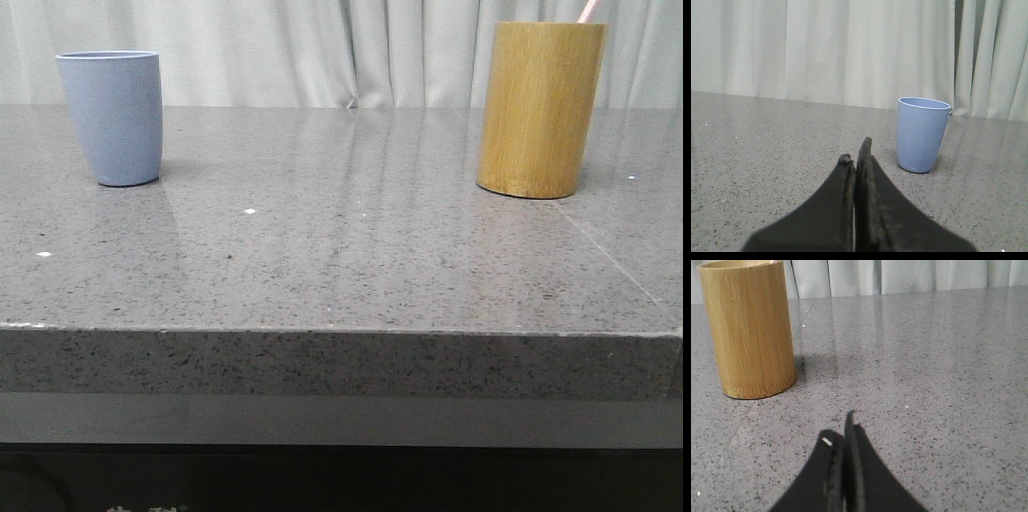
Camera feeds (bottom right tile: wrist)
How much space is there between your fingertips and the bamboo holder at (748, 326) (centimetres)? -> 24.0 centimetres
